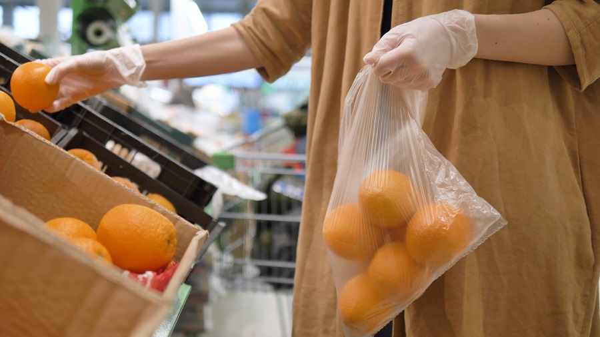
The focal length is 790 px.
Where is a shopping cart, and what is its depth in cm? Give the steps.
Location: (263, 219)
Edges: (252, 290), (276, 124)
Size in pixels = sqrt((276 - 252)^2 + (290 - 124)^2) = 168 px
True size: about 45.1 cm
Distance from the camera = focal length * true size / size in pixels = 790 * 45.1 / 168 = 212.1 cm
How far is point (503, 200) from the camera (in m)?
1.056
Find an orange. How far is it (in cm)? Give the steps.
Location: (137, 238)
Edges: (100, 220), (174, 254)
Size in pixels = sqrt((174 - 100)^2 + (254 - 220)^2) = 81 px
True size: about 8.6 cm
Distance from the camera = focal length * true size / size in pixels = 790 * 8.6 / 81 = 83.9 cm
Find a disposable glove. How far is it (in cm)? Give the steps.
Location: (425, 49)
Edges: (373, 70), (474, 29)
Size in pixels = sqrt((474 - 373)^2 + (70 - 29)^2) = 109 px
True size: about 13.6 cm
Distance from the camera = focal length * true size / size in pixels = 790 * 13.6 / 109 = 98.6 cm
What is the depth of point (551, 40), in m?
1.037
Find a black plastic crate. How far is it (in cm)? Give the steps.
Location: (135, 146)
Edges: (65, 109), (211, 196)
Size in pixels = sqrt((211 - 65)^2 + (196 - 109)^2) = 170 px
True size: about 27.2 cm
Distance from the camera = focal length * true size / size in pixels = 790 * 27.2 / 170 = 126.4 cm
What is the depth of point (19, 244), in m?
0.640
